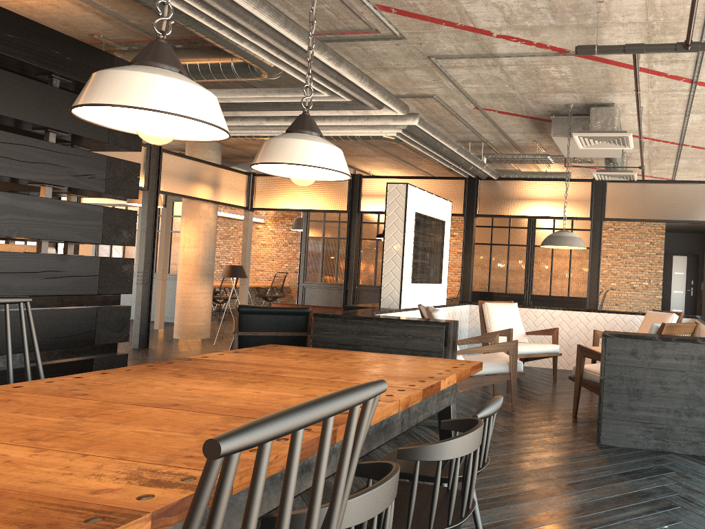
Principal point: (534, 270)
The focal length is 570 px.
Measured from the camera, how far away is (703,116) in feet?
20.8

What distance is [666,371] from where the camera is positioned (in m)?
4.15

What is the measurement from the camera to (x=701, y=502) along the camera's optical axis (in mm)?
3197

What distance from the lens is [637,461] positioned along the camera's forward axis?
389cm

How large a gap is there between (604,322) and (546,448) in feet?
12.2

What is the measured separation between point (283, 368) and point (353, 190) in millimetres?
7460

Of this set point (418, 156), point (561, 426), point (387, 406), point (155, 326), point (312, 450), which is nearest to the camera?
point (312, 450)

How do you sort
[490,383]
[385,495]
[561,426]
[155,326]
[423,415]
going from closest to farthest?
1. [385,495]
2. [423,415]
3. [561,426]
4. [490,383]
5. [155,326]

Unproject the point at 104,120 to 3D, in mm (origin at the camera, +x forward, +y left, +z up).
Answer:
(1584, 1188, 413)

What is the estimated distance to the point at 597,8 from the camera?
13.1ft

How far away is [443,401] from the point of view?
7.76ft

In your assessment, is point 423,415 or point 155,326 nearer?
point 423,415

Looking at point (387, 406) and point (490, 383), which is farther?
point (490, 383)

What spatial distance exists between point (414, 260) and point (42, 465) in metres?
5.07

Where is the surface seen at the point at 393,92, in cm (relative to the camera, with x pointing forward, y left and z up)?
(608, 150, 189)

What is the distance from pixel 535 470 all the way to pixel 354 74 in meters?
3.26

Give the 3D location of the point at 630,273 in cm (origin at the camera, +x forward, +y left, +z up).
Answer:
(1308, -221, -8)

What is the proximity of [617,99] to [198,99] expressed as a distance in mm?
4945

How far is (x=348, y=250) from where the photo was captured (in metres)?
9.27

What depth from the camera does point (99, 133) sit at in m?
4.31

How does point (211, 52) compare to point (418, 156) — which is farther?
point (418, 156)

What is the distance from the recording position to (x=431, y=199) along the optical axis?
6.48 metres

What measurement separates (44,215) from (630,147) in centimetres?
514
